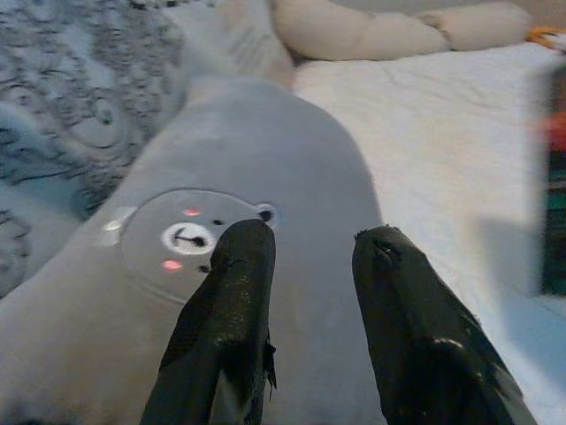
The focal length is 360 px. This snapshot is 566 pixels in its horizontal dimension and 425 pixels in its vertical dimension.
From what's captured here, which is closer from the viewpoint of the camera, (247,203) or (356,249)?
(356,249)

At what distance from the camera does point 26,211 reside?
8.22 inches

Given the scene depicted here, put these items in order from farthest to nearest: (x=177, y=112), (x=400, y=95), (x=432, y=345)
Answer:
(x=400, y=95) → (x=177, y=112) → (x=432, y=345)

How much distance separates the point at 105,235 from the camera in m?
0.187

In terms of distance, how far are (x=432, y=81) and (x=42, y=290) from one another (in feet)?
3.005

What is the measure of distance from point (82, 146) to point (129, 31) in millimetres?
141

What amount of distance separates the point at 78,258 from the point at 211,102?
6.64 inches

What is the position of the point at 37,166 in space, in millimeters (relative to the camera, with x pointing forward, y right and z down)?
(220, -150, -30)

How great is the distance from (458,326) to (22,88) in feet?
0.873

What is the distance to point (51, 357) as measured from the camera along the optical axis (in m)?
0.153

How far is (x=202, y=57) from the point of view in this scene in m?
0.476

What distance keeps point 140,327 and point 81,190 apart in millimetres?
129

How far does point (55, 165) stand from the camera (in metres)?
0.231

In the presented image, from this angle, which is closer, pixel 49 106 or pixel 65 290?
pixel 65 290

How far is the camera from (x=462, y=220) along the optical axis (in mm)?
439

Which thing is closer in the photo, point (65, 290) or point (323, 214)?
point (65, 290)

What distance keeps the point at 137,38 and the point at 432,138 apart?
494 millimetres

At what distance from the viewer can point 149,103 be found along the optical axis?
13.35 inches

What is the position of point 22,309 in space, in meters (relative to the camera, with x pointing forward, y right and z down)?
(0.165, -0.119, 0.043)

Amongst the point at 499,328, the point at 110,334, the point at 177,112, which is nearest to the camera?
the point at 110,334

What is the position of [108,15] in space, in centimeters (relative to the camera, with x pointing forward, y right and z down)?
(30.5, -15.0, -16.9)

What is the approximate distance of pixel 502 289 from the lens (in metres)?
0.346

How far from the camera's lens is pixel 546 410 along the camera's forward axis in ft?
0.866
